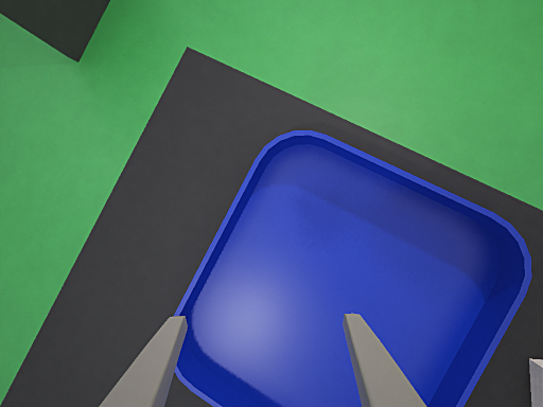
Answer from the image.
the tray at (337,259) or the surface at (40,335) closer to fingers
tray

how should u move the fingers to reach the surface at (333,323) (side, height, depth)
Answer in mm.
60 to the right, 113 down, 89 forward

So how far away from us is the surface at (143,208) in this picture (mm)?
307

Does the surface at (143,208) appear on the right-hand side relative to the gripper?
no

